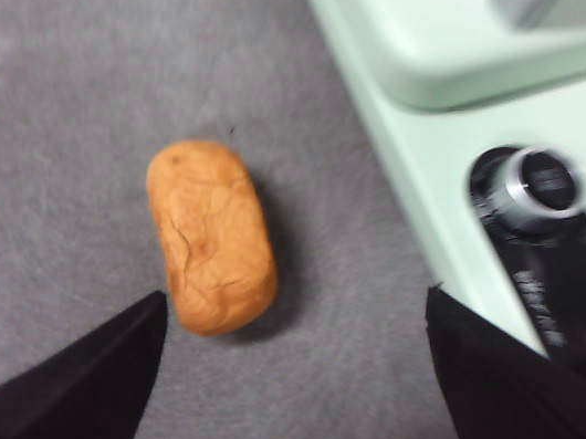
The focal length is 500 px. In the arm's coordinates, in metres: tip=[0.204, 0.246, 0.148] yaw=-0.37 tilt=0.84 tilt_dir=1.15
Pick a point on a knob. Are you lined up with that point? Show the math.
Knob: pixel (534, 192)
Where the gripper would land, going straight down: (279, 369)
Offset right in the image ~ 0.097 m
Offset up in the image ~ 0.058 m
Image right, in the arm's axes = (cos(yaw), sin(yaw)) = (cos(-0.37), sin(-0.37)) = (0.932, -0.362)
Image up, in the arm's axes = (-sin(yaw), cos(yaw)) = (0.362, 0.932)
Move = offset right * image right + offset up * image up = 0.097 * (0.932, -0.362) + 0.058 * (0.362, 0.932) = (0.111, 0.019) m
New position = tip + move = (0.204, 0.246) + (0.111, 0.019) = (0.315, 0.265) m
Length of the move = sqrt(0.111**2 + 0.019**2) = 0.113 m
Lined up (within 0.02 m)? 0.113 >= 0.02, so no
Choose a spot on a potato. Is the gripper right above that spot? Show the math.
Potato: pixel (205, 205)
Where the gripper would land, going straight down: (279, 369)
Offset right in the image ~ -0.035 m
Offset up in the image ~ 0.060 m
Image right, in the arm's axes = (cos(yaw), sin(yaw)) = (cos(-0.37), sin(-0.37)) = (0.932, -0.362)
Image up, in the arm's axes = (-sin(yaw), cos(yaw)) = (0.362, 0.932)
Move = offset right * image right + offset up * image up = -0.035 * (0.932, -0.362) + 0.060 * (0.362, 0.932) = (-0.011, 0.069) m
New position = tip + move = (0.204, 0.246) + (-0.011, 0.069) = (0.193, 0.315) m
Length of the move = sqrt((-0.011)**2 + 0.069**2) = 0.070 m
Lined up (within 0.02 m)? 0.070 >= 0.02, so no
